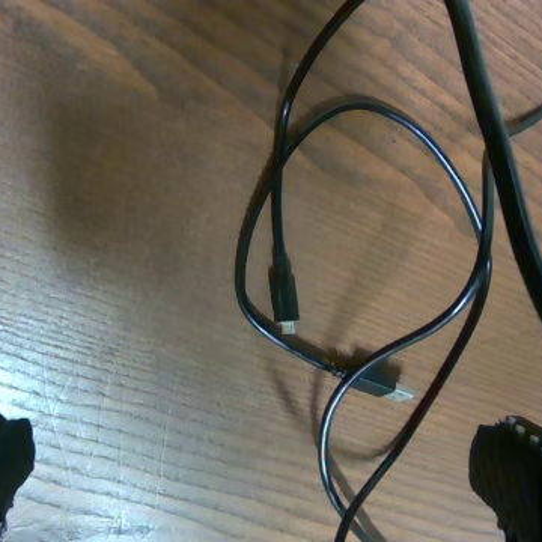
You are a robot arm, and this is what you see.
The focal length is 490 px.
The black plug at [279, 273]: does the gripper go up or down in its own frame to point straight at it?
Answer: Down
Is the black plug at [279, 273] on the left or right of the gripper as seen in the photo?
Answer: Right
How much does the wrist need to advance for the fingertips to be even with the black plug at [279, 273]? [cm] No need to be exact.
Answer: Around 13cm
